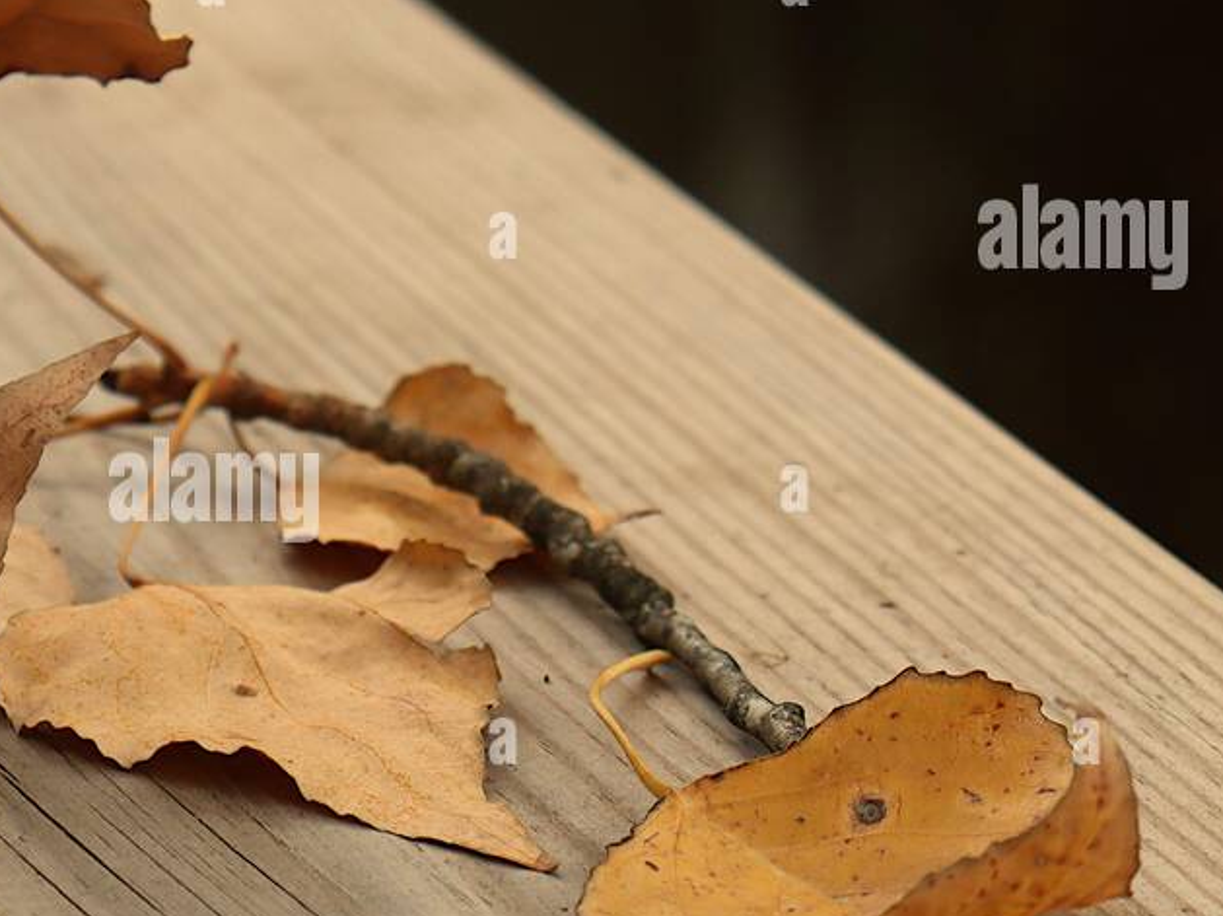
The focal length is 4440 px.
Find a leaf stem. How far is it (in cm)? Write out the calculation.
Pixel: (514, 510)
Endpoints: (113, 368), (805, 718)
Size in the image = sqrt((805 - 113)**2 + (718 - 368)**2) = 775 px
Actual size ~ 5.8 cm
Distance = focal length * actual size / size in the image = 4440 * 5.8 / 775 = 33.2 cm
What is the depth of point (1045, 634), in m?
0.325
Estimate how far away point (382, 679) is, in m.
0.313
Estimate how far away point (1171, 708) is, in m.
0.316
